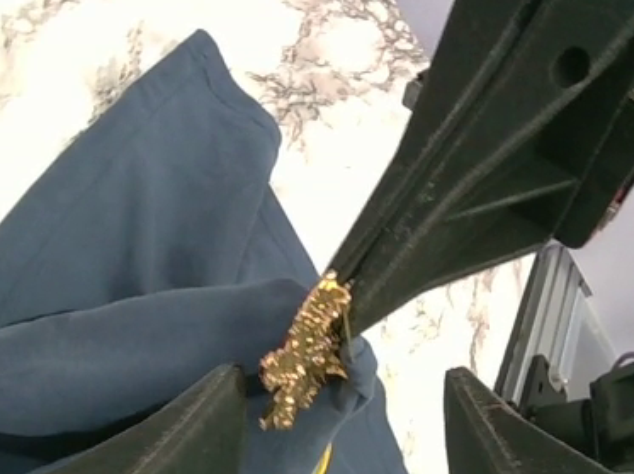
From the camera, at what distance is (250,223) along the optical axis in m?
0.406

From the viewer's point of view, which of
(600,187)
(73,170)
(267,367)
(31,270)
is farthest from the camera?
(73,170)

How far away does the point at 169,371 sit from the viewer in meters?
0.179

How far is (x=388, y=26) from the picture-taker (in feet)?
2.314

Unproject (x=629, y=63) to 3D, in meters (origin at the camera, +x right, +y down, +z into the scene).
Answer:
(0.076, -0.042, 0.159)

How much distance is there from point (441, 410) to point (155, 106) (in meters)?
0.327

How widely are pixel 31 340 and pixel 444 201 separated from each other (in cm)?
11.8

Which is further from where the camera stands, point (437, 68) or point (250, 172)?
point (250, 172)

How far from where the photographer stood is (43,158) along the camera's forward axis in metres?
0.357

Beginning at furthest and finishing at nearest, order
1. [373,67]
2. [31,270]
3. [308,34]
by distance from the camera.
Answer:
[373,67] > [308,34] > [31,270]

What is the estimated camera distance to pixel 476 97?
0.158 metres

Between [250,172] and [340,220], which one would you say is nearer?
[250,172]

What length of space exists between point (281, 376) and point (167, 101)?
31.8 cm

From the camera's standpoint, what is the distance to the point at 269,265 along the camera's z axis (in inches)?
17.67

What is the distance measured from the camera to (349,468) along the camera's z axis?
43.6 cm

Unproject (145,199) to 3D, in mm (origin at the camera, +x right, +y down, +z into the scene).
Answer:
(-94, -20, 380)

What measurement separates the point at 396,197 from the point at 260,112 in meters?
0.333

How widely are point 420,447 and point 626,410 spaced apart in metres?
0.194

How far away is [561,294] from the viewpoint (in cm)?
82.8

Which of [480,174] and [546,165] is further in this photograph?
[546,165]

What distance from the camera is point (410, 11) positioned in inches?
30.62

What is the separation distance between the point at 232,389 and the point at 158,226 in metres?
0.261

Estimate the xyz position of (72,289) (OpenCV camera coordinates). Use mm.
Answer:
(-120, 26, 336)
